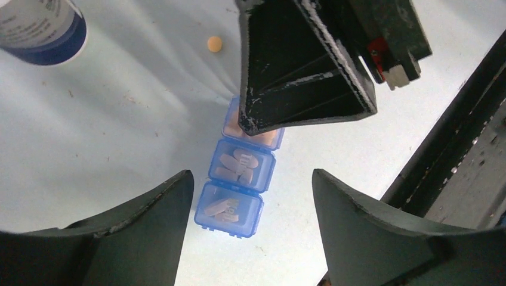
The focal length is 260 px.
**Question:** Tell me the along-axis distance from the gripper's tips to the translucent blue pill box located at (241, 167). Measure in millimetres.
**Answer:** 13

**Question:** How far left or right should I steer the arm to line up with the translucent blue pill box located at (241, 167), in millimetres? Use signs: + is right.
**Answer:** -7

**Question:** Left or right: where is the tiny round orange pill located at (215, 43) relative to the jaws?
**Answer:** left

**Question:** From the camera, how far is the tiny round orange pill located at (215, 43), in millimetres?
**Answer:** 185

